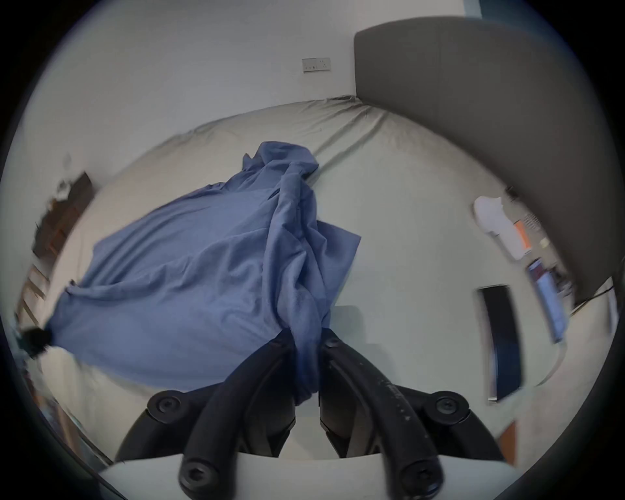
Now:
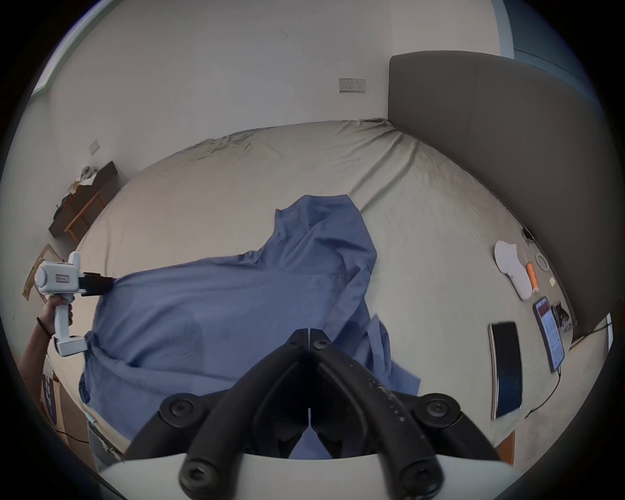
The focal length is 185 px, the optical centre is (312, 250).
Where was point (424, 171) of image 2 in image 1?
[392, 136]
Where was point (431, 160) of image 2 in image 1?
[400, 127]
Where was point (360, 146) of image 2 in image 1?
[323, 120]
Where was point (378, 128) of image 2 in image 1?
[345, 104]
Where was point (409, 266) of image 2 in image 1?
[371, 226]
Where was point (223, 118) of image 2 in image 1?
[188, 112]
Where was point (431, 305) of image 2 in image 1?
[402, 269]
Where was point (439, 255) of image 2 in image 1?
[409, 212]
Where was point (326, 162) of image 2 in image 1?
[285, 137]
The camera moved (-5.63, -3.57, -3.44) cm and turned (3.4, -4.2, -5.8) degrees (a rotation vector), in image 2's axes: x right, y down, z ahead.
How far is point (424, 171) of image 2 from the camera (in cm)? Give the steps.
Match in image 1: (392, 136)
Lens distortion: too large to triangulate
Depth ≈ 49.5 cm
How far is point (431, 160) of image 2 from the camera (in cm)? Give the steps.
Match in image 1: (400, 127)
Lens distortion: too large to triangulate
Depth ≈ 56.1 cm
